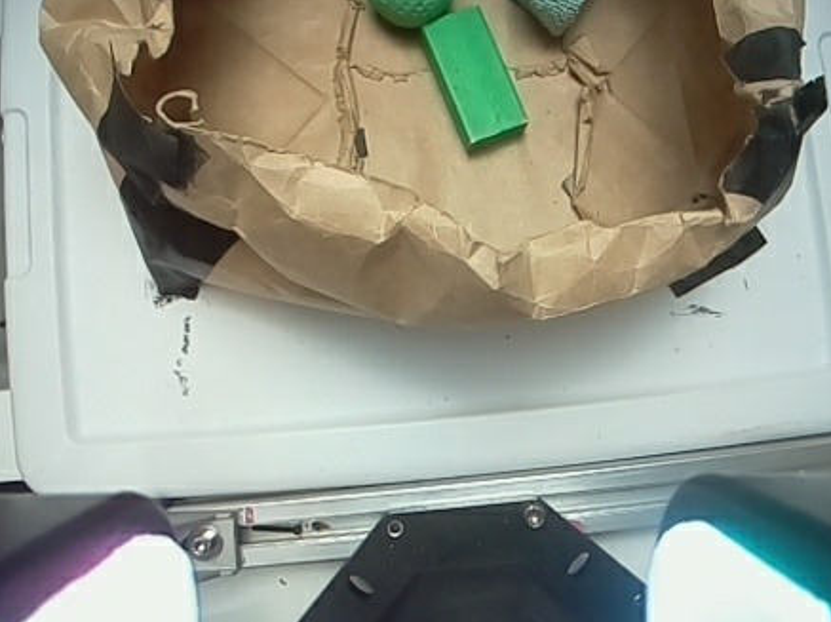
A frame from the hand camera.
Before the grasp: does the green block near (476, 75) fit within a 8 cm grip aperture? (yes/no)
yes
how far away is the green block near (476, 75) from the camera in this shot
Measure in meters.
Somewhere near 0.302 m.
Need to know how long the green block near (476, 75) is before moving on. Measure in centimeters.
Somewhere around 6.8 cm.
